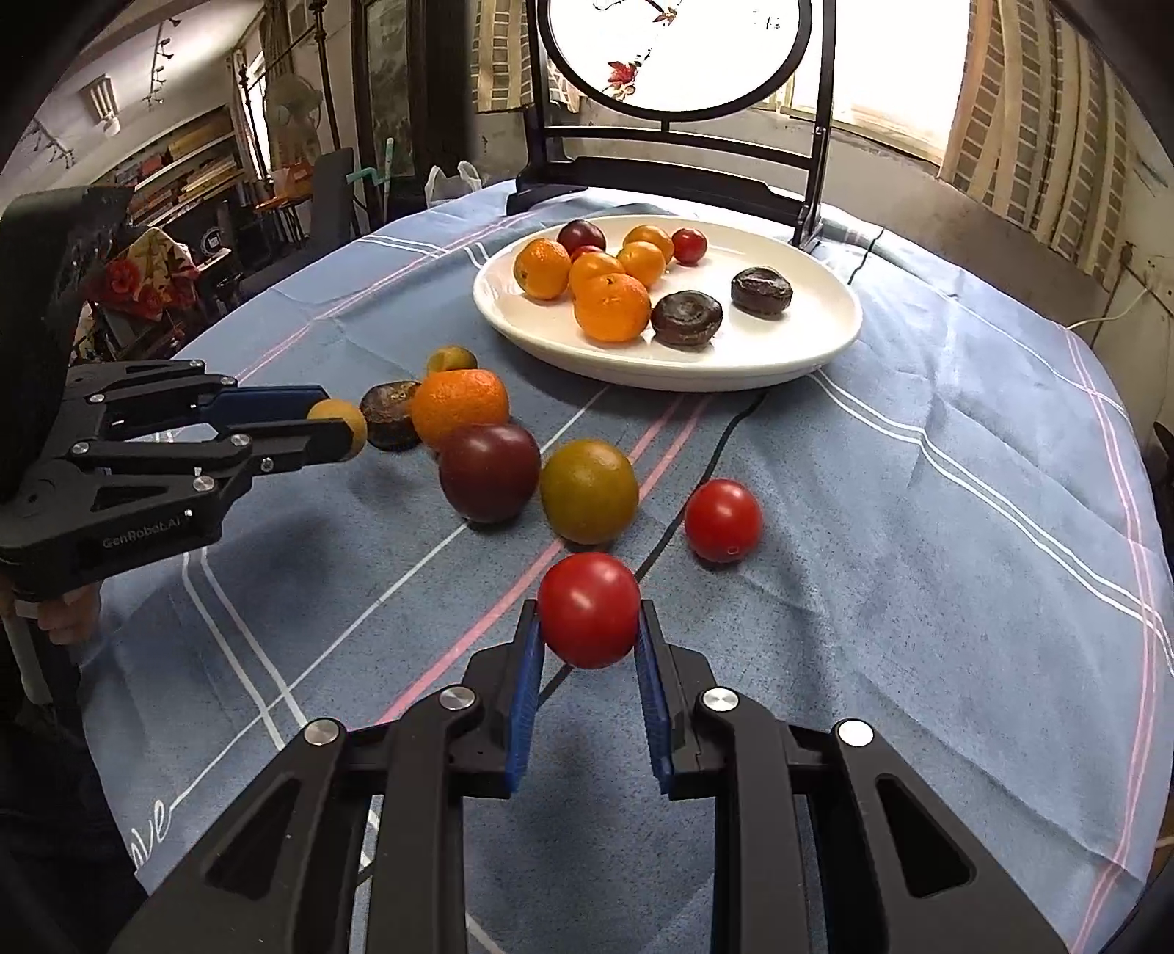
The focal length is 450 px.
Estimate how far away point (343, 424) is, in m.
0.150
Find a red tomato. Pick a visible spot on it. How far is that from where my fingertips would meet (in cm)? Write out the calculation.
Where the fingertips would meet: pixel (593, 624), depth ≈ 12.9 cm
Red tomato: pixel (588, 597), depth ≈ 10.7 cm
Forward = object depth - fingertip depth = 10.7 - 12.9 = -2.2 cm
Right of the fingertips ≈ -0.1 cm
Down from the fingertips ≈ -1.3 cm
Straight-line distance = √(forward² + right² + down²) = √((-2.2)² + (-0.1)² + (-1.3)²) = 2.6 cm
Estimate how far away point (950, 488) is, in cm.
18.6
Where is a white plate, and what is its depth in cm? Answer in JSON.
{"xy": [666, 369], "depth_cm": 18.7}
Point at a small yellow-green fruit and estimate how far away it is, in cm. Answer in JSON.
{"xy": [328, 409], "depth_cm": 15.9}
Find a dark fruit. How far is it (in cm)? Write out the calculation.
Position in the image: (491, 465)
Edges: (439, 474), (539, 474)
Size in the image = 539 - 439 = 100 px
Physical size ≈ 3.9 cm
Distance = focal length × physical size / size in the image = 450 × 3.9 / 100 = 17.6 cm
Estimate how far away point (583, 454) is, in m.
0.164
